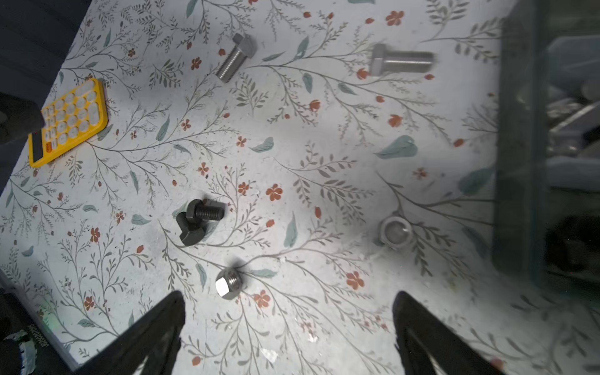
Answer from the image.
Taking the point where the gripper's fingers meet when closed as the origin, give the x, y, z location of the silver nut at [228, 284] in millimeters along the camera axes, x right, y down, z forward. (-54, 36, 95)
Relative to the gripper's fingertips, what are the x, y and z of the silver screw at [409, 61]? Camera axes x right, y down, z forward; units millimeters. (106, -149, 88)
